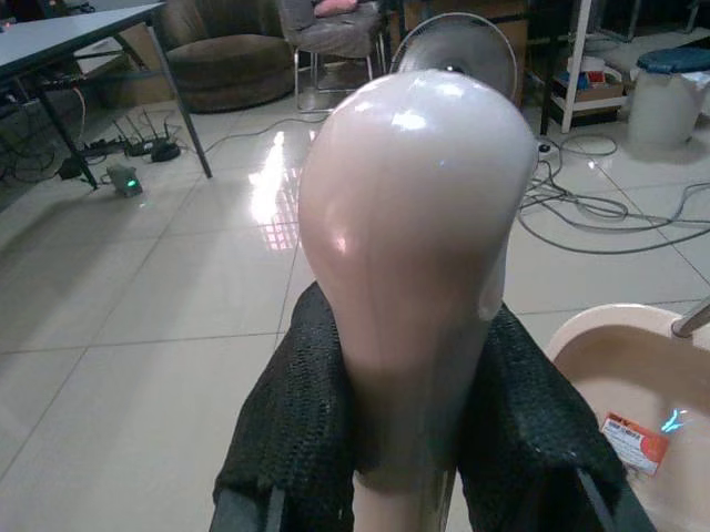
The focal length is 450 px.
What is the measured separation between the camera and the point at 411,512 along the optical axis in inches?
3.24

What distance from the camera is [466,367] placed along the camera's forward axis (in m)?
0.060

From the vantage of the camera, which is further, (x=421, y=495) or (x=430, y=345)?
(x=421, y=495)

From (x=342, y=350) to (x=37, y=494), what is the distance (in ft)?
3.439

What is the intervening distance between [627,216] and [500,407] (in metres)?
1.369

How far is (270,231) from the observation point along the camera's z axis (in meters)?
1.407

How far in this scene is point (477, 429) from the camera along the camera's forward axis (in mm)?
64

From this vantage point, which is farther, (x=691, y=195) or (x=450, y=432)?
(x=691, y=195)

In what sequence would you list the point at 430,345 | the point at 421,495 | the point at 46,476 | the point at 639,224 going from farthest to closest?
the point at 639,224 > the point at 46,476 > the point at 421,495 > the point at 430,345

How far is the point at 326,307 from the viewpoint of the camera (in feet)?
0.221

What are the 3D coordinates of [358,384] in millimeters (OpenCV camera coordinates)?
(0, 16, 63)

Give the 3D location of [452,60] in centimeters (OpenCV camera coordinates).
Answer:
(29.3, -66.3, 143.1)

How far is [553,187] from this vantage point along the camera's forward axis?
1.383m

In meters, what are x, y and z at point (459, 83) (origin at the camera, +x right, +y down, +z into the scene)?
(0.014, -0.025, 0.062)

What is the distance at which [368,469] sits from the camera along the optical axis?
0.075 metres

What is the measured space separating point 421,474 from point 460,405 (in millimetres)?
17

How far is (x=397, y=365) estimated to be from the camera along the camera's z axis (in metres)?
0.057

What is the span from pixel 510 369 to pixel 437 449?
1.8cm

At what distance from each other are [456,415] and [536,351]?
0.053 feet

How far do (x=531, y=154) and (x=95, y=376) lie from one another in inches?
46.14

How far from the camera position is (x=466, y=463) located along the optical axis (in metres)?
0.068

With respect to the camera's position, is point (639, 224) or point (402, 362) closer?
point (402, 362)

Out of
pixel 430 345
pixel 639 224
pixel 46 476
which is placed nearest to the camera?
pixel 430 345
